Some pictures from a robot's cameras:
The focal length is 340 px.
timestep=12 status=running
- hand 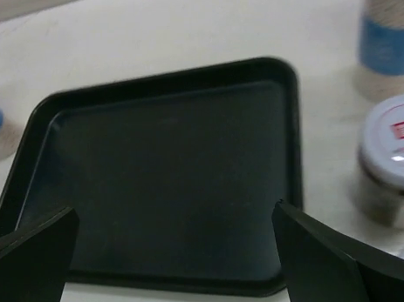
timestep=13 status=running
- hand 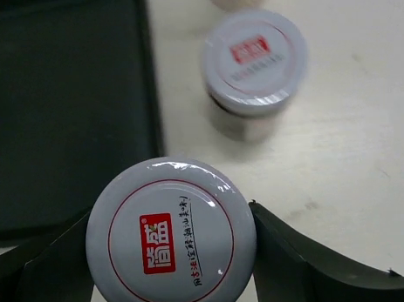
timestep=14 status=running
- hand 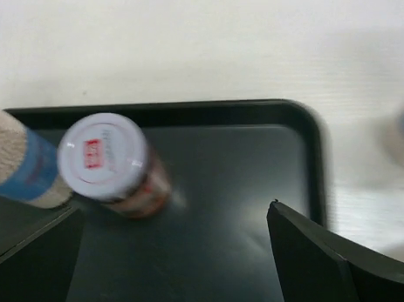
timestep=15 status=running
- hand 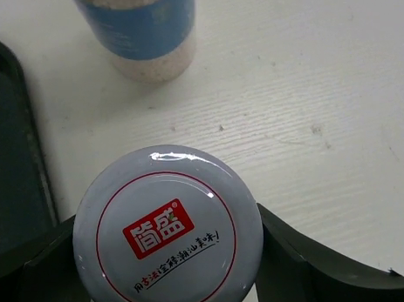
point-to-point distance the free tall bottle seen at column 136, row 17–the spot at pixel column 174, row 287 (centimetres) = 10.9
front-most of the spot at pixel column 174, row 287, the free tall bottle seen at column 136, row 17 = spot at pixel column 174, row 287
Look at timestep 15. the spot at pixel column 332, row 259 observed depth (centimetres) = 8.5
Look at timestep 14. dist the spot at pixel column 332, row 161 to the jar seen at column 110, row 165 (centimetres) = 19.3
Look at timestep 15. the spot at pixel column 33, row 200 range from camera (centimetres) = 21.5
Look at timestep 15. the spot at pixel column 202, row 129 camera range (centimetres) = 22.4
